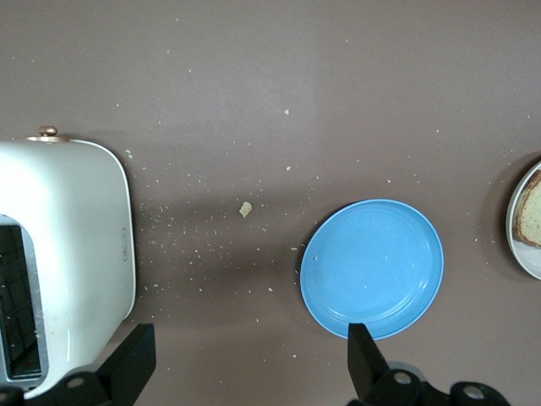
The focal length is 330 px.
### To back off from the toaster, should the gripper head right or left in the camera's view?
right

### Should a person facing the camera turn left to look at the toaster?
no

